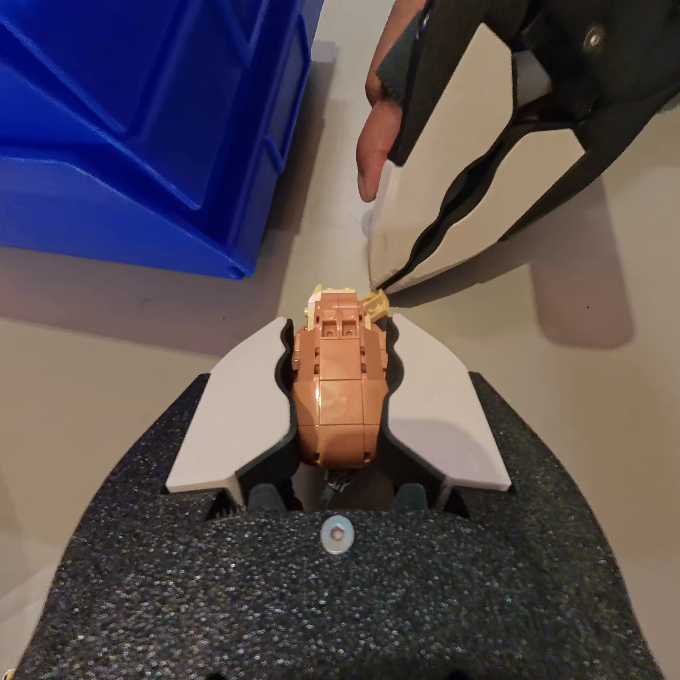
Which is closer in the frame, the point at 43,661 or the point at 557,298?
the point at 43,661

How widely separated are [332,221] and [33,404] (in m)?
0.208

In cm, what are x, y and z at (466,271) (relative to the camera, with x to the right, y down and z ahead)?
(7.2, -3.9, 16.2)

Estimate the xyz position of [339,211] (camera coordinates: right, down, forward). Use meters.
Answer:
(0.000, -0.080, 0.178)

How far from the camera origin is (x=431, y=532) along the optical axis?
0.164 ft

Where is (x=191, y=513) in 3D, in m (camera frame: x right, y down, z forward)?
(-0.029, 0.034, 0.056)

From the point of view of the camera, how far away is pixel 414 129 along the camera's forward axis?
9.6 cm

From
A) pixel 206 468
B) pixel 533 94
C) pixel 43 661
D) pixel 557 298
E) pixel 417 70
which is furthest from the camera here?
pixel 557 298

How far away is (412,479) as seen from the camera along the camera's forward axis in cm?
6.8

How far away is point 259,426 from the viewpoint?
0.074m

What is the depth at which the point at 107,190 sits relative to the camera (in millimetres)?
83

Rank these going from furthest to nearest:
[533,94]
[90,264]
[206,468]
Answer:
[90,264] > [533,94] > [206,468]

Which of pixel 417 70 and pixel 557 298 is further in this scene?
pixel 557 298

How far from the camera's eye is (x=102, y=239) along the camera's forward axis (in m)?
0.134

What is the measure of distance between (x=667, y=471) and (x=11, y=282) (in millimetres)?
383

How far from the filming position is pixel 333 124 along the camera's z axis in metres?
0.192

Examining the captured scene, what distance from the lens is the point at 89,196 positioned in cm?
9.0

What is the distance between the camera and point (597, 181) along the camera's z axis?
16.6cm

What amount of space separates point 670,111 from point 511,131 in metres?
0.162

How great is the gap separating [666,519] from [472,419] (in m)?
0.137

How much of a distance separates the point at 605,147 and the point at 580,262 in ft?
0.216

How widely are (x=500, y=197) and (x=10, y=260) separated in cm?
29.5

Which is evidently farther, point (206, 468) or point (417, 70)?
point (417, 70)
